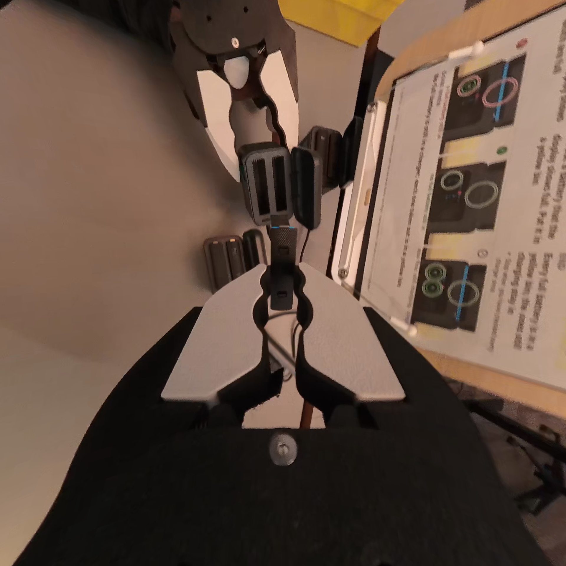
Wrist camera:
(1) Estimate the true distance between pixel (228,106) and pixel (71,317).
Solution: 29.5 centimetres
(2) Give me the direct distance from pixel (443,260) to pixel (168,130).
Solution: 34.8 centimetres
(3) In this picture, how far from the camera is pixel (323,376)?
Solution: 6.8 centimetres
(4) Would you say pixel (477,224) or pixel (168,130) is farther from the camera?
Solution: pixel (168,130)
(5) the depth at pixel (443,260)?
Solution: 21.8 centimetres
